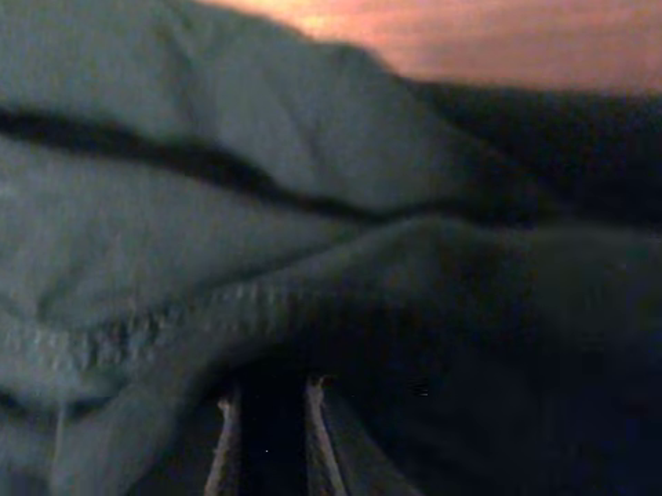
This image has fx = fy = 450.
How much up or down, in end-effector terms, separates the jaws' aim from the cloth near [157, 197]?
A) 3.4 cm up B) 3.4 cm down
A)
Give me the side offset to the cloth, measured from the fingertips.
A) 2.9 cm left B) 2.9 cm right
A)
How much further along its pointing direction must the tool tip go to reach the level of the cloth?
A) 4.1 cm B) 6.8 cm
A)
